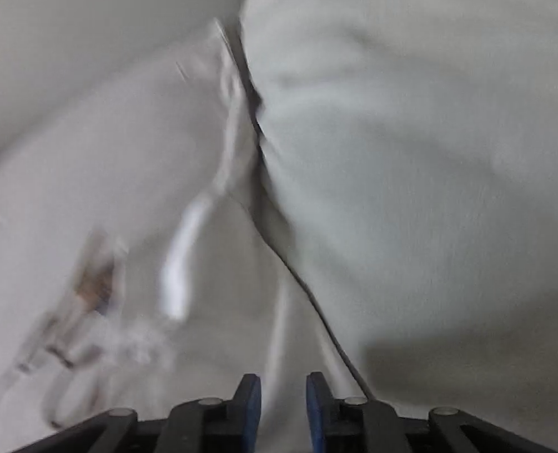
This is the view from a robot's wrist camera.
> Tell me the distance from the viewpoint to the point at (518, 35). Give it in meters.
0.192 m.
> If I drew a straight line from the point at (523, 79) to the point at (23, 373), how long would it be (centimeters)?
38.2 cm.
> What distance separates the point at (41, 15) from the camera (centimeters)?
43.3 cm.
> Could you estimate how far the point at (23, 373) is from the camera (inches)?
10.2 in.
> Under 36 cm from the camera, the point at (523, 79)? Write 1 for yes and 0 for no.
1
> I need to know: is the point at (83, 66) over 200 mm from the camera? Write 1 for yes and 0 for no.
1
